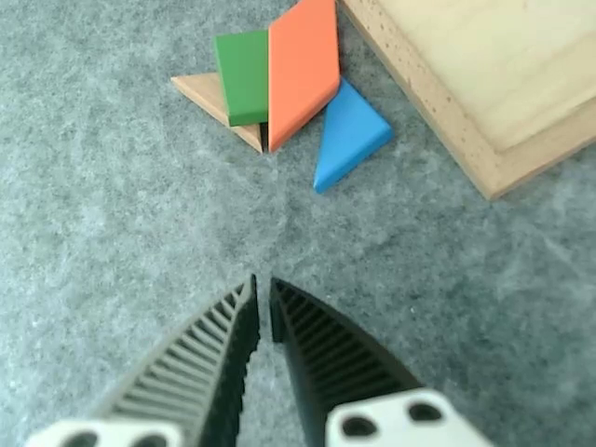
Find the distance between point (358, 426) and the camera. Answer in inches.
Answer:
2.9 inches
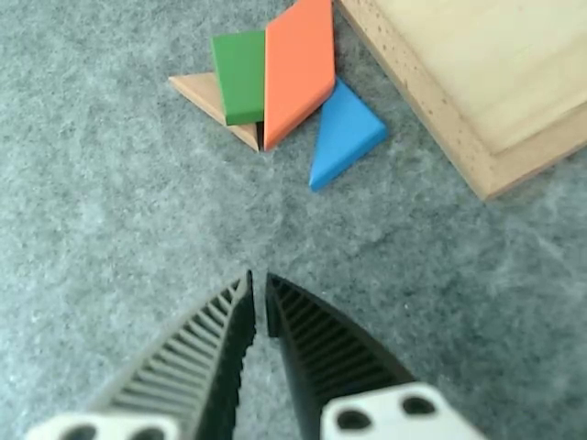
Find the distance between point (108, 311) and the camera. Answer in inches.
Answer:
6.0 inches
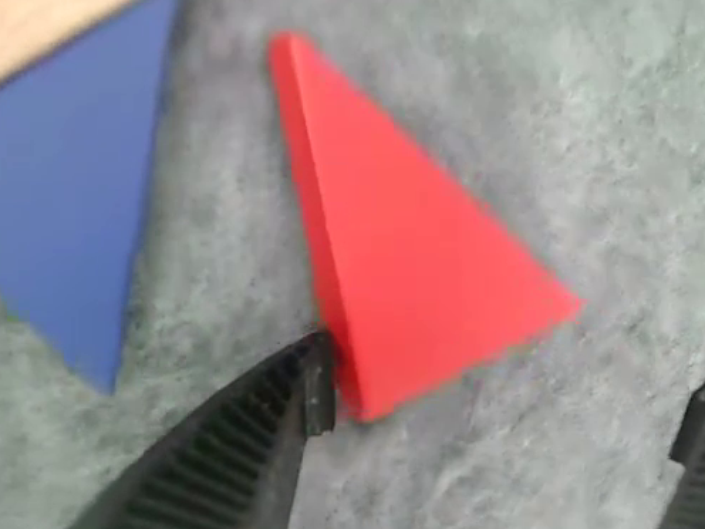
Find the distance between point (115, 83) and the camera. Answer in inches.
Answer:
3.9 inches
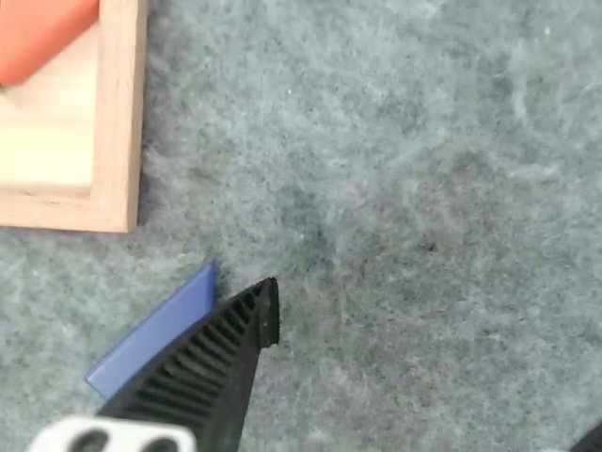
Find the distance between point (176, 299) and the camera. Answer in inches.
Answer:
4.9 inches
